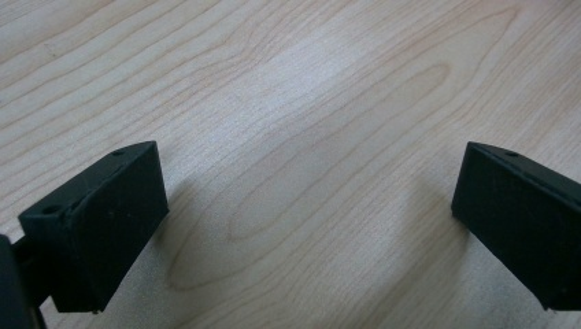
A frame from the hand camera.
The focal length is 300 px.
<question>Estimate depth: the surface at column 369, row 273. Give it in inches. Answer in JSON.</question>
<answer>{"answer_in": 3.5}</answer>
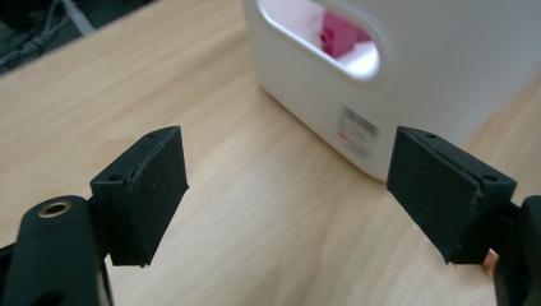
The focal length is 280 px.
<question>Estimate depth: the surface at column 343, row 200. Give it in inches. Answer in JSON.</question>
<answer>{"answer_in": 7.6}</answer>
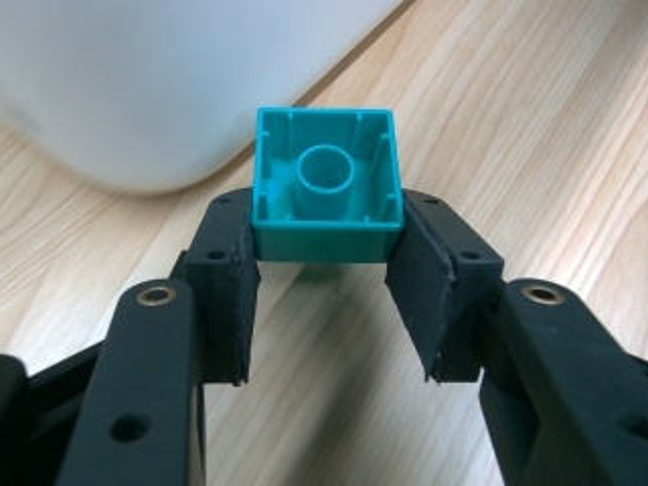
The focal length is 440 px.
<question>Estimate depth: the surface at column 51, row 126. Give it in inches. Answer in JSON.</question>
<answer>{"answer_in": 3.9}</answer>
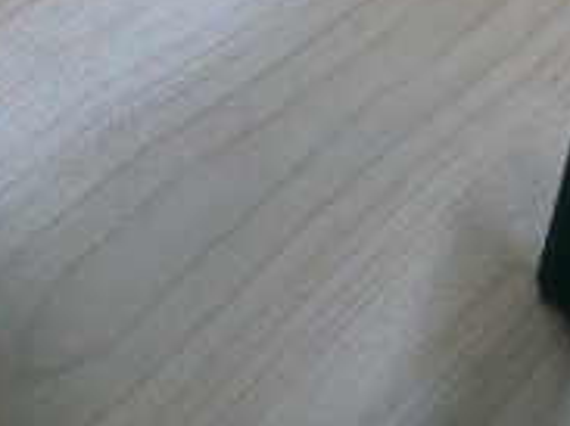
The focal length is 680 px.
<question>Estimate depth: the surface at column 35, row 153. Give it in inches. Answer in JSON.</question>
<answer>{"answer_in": 3.8}</answer>
